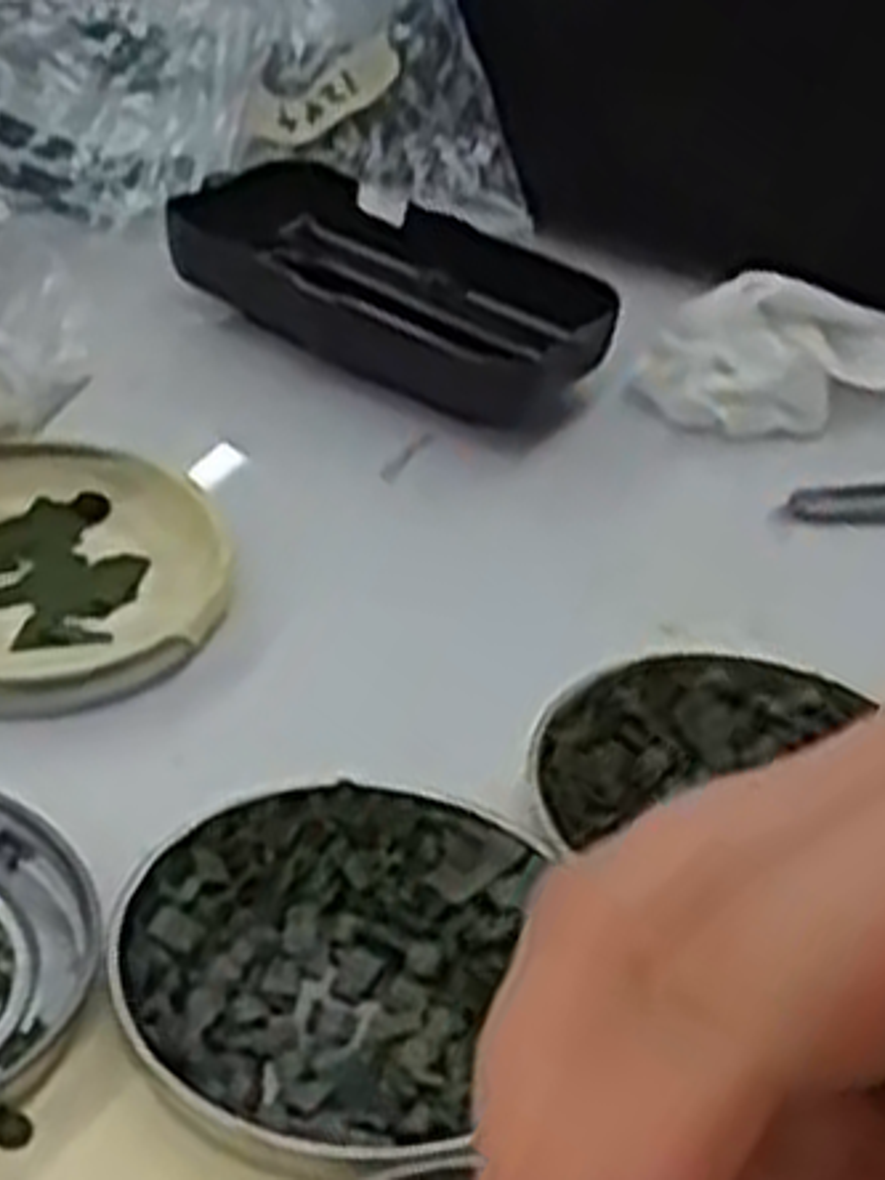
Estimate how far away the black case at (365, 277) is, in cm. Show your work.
Endpoints: (167, 201), (588, 376)
True span ≈ 11.0 cm
Span in pixels = √((588 − 167)² + (376 − 201)²) = 456 px
Focal length ≈ 2060 px
Depth = focal length × true span / span in pixels = 2060 × 11.0 / 456 = 49.7 cm
